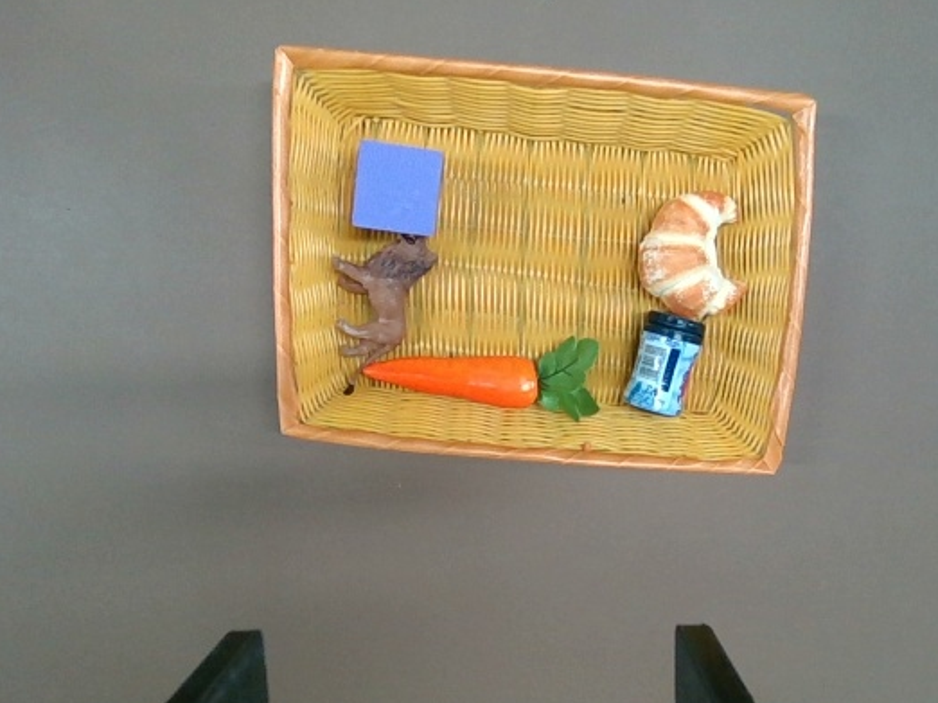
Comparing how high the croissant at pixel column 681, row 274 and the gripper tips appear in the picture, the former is higher.
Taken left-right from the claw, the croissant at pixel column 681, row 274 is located 5.4 inches right.
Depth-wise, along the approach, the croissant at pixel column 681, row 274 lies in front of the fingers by 15.0 inches.
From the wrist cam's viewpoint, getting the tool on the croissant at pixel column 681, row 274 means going up.
